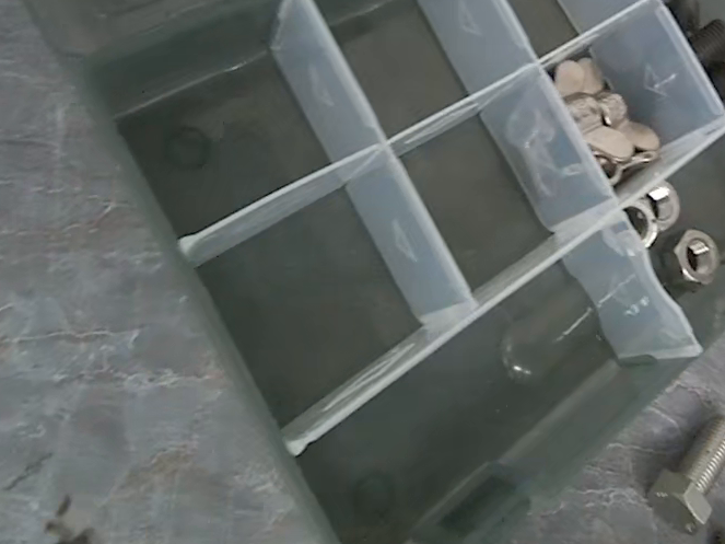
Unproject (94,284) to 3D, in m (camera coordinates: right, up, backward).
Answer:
(-0.092, -0.002, -0.278)

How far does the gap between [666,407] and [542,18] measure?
0.599 feet

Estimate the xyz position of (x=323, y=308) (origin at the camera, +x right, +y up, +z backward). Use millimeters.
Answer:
(-13, -11, -295)

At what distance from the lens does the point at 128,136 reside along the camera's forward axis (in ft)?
0.932

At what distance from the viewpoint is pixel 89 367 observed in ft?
0.900

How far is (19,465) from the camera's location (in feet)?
0.873

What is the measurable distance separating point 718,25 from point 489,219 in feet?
0.469

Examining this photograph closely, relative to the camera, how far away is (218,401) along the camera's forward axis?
0.284 meters

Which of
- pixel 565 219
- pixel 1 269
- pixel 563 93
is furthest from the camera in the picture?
pixel 563 93

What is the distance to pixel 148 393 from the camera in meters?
0.278

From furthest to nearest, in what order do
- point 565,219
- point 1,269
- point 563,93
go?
point 563,93, point 565,219, point 1,269

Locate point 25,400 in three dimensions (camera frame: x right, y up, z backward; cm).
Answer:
(-10.8, -3.7, -26.8)

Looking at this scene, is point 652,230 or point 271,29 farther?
point 652,230

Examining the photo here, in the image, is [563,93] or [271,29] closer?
[271,29]

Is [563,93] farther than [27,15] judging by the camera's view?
Yes

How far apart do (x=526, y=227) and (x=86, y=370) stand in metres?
0.181

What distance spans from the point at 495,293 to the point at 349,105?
0.263 ft

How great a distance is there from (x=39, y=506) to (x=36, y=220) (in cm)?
8.8

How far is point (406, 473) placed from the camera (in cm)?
29.6

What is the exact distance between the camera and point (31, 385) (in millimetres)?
270

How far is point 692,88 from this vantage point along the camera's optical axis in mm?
300

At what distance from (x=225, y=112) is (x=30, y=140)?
0.068 m

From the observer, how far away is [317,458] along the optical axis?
0.943 ft
